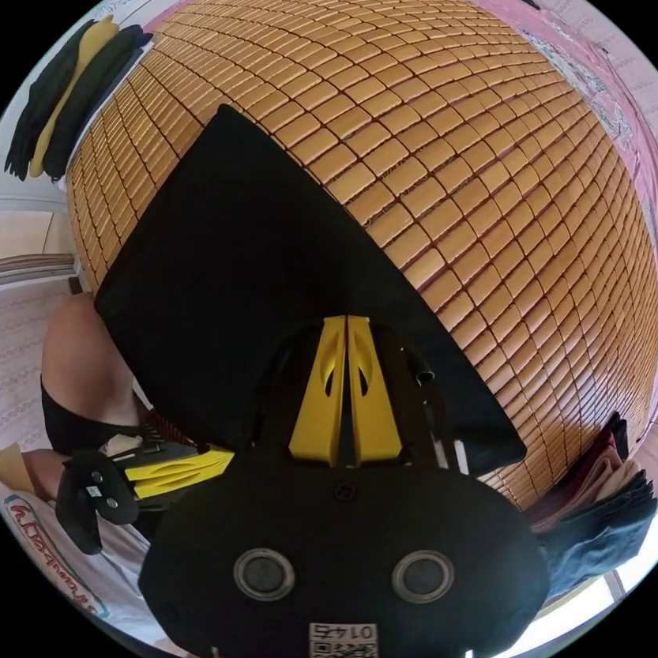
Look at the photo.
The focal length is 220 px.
**Question:** what is distance of pixel <240, 380> to the camera
**Answer:** The camera is 18.9 cm from pixel <240, 380>.

**Question:** what is distance of pixel <473, 430> to the camera
**Answer:** The camera is 18.9 cm from pixel <473, 430>.

**Question:** what is distance of pixel <483, 162> to the camera
**Answer:** The camera is 13.3 cm from pixel <483, 162>.

**Question:** what is distance of pixel <314, 282> to the camera
**Answer:** The camera is 16.6 cm from pixel <314, 282>.

**Question:** what is distance of pixel <446, 355> to the camera
**Answer:** The camera is 17.4 cm from pixel <446, 355>.

**Question:** what is distance of pixel <441, 276> to the camera
**Answer:** The camera is 16.4 cm from pixel <441, 276>.

**Question:** Depth estimate for pixel <524, 233>, please.
**Answer:** Somewhere near 14.7 cm.

**Question:** How far do you reckon pixel <473, 430> is from pixel <483, 162>?
**Answer:** 26.5 cm

